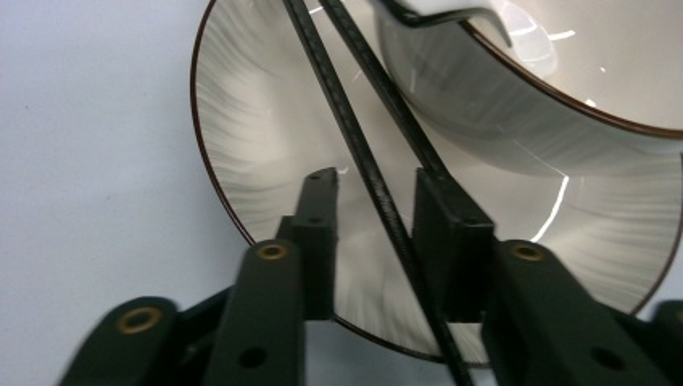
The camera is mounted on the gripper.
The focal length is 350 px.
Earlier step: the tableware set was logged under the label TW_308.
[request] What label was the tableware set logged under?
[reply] The tableware set was logged under TW_308.
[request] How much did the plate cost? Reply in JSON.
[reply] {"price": null, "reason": "can't tell from the photo"}
[request] farther from camera: the spot at pixel (x=15, y=169) than the spot at pixel (x=474, y=28)?
[reply] Yes
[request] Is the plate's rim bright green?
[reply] No, it's dark brown.
[request] Which one is closer up, the streaked plate at (x=258, y=127) or the spot at pixel (x=477, y=94)? Tell me briefly.
[reply] The spot at pixel (x=477, y=94) is nearer.
[request] From this vantage point, how far off is the spot at pixel (x=617, y=230), in m? Tell me briefly.
[reply] 0.130 m, roughly.
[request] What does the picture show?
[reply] A dark two-fingered gripper is over a pale, brown-rimmed dish with two thin black sticks across it and a bowl resting on it.
[request] Depth estimate for the bowl at (x=595, y=73), please. Give it in m. Tell me briefly.
[reply] 0.135 m, roughly.
